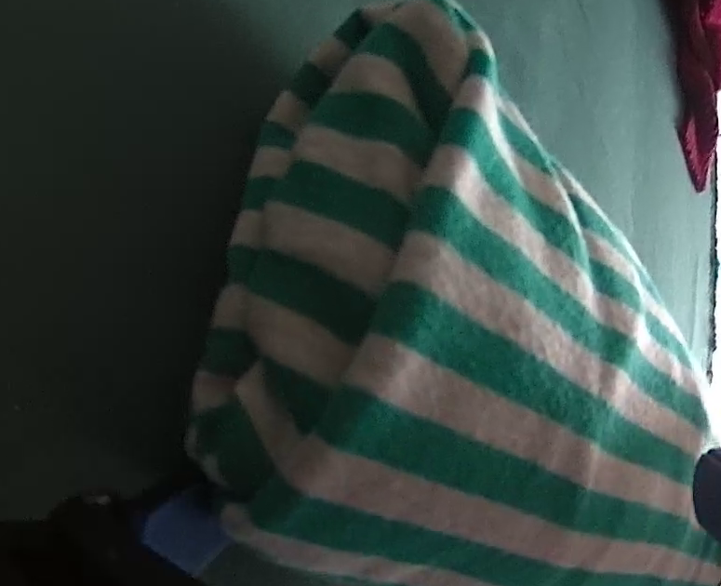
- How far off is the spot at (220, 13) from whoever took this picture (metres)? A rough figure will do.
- Its depth is about 0.16 metres.
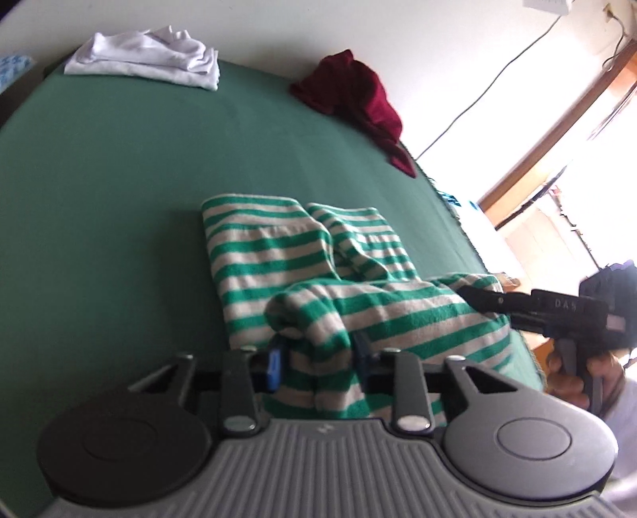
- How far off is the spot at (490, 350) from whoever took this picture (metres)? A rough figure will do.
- Its depth is about 0.18 metres.
